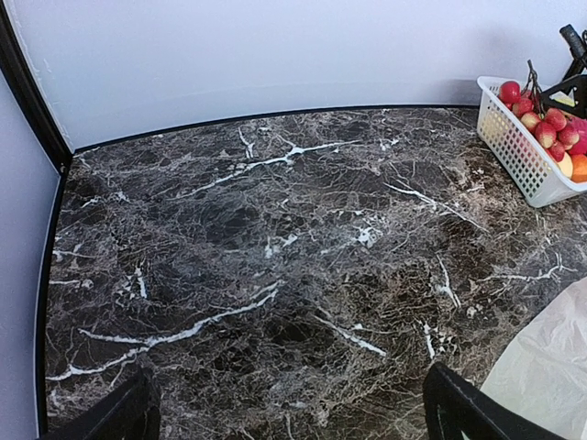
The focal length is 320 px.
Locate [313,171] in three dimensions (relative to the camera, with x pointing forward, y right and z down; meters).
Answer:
(0.423, 0.037, -0.067)

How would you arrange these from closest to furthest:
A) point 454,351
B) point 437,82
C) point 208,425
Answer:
point 208,425 → point 454,351 → point 437,82

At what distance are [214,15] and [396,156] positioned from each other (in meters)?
0.335

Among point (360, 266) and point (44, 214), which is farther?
point (44, 214)

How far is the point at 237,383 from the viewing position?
0.880ft

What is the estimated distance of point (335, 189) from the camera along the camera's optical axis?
0.407 meters

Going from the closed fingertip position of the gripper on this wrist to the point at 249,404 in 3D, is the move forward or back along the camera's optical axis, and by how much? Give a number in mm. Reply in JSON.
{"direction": "forward", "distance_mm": 165}

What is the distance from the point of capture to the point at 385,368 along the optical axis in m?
0.282

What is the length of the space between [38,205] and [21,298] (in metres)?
0.150

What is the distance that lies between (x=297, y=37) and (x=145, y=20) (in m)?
0.221

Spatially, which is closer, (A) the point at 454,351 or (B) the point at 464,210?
(A) the point at 454,351

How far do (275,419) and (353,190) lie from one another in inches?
11.44

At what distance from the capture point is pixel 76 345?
0.271 meters

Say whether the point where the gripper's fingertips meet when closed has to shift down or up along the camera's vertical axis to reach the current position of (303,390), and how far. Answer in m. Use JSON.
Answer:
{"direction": "down", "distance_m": 0.106}

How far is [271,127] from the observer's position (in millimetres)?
470

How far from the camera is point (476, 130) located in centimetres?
51.7

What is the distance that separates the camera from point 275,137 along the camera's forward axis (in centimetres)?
45.7

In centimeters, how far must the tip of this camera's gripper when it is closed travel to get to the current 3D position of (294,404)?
20.4

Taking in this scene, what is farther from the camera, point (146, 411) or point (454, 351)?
point (454, 351)

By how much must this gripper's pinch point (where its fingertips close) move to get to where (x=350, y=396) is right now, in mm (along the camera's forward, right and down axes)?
(173, 60, 114)

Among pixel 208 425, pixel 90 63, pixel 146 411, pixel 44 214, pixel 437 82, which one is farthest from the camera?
pixel 437 82

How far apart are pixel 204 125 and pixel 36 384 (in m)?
0.443

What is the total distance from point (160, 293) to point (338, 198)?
245 mm

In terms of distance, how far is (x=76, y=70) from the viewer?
352 millimetres

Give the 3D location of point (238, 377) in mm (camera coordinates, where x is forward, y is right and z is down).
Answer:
(272, -45, 148)

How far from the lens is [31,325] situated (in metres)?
0.296

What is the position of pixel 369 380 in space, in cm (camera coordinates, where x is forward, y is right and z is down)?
(27.4, 8.2, 15.6)
